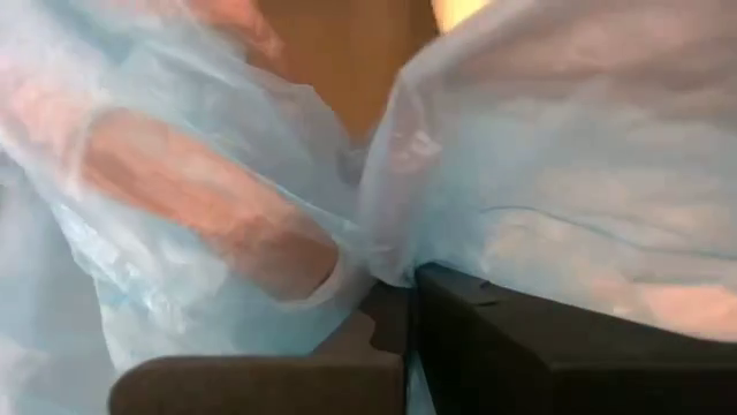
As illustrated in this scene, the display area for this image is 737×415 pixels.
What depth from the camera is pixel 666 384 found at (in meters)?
0.041

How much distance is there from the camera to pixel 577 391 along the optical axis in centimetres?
4.2

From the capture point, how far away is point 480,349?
0.062 meters

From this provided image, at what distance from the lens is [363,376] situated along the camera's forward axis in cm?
3.7

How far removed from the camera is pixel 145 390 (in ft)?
0.119

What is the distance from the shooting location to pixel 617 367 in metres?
0.041

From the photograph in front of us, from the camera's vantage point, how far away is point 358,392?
0.037 metres

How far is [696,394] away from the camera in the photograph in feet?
0.133
